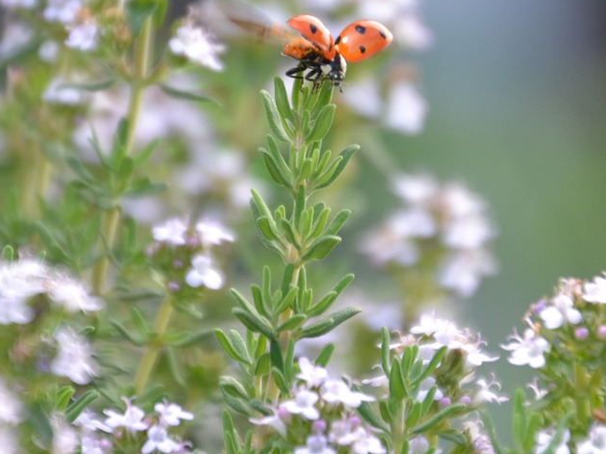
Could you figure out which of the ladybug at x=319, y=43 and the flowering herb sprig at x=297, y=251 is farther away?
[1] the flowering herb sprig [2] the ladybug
2

